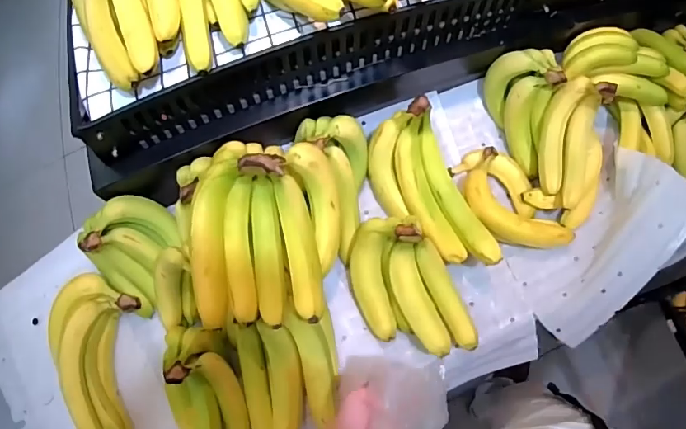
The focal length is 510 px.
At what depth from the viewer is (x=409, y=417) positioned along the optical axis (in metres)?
0.538

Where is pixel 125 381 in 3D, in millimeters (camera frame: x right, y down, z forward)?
(-374, 266, 758)

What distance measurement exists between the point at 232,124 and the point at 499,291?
19.11 inches

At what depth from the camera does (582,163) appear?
29.32 inches

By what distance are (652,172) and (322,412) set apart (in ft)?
2.091

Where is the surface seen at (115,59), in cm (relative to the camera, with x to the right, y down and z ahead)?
(-29.3, -18.3, 56.8)

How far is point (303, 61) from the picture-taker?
2.222 feet

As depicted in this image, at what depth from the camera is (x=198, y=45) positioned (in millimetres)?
591

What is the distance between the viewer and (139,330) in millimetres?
780

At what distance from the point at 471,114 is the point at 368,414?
0.541 metres

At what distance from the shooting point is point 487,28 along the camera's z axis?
742 millimetres

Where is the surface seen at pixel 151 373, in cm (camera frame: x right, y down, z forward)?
(-32.3, 25.0, 75.9)

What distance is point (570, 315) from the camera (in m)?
0.735

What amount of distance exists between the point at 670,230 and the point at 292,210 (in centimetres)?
56.3

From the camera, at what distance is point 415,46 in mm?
732

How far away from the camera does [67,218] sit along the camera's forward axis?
182.1 cm

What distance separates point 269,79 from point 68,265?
51.4cm
